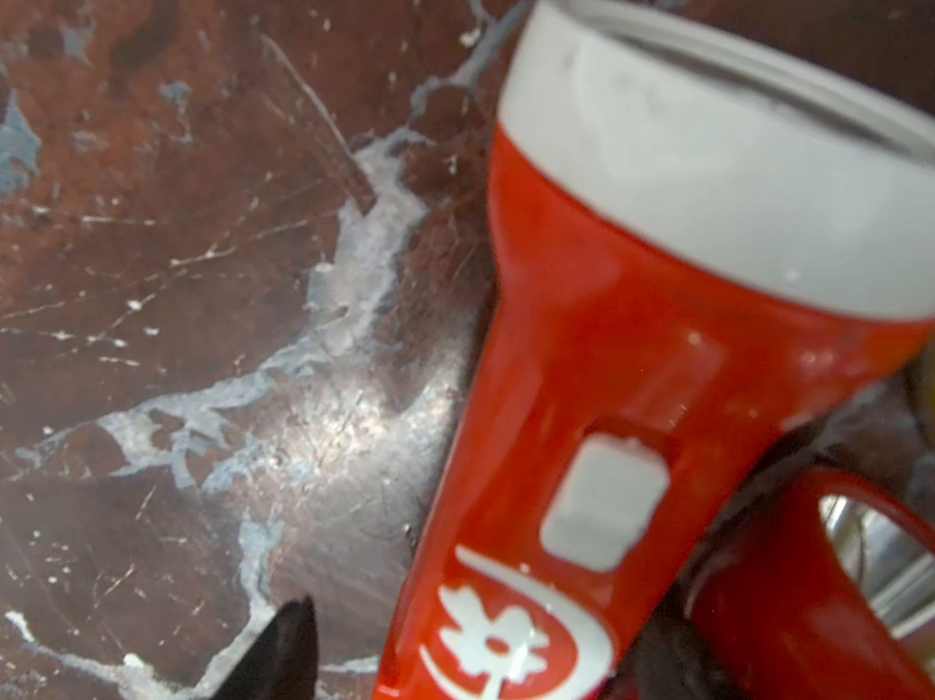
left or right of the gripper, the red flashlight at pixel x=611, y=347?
Right
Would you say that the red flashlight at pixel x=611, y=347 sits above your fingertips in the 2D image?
Yes
